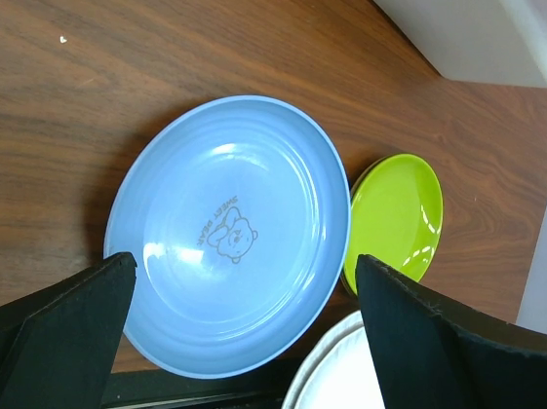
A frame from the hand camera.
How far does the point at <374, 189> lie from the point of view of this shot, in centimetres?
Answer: 36.7 centimetres.
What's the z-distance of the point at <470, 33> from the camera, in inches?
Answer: 11.6 inches.
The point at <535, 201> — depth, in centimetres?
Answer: 65.4 centimetres.
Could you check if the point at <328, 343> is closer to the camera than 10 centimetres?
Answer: Nope.
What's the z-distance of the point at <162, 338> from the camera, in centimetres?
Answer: 24.9 centimetres.
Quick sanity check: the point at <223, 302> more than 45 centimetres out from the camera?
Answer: Nope.
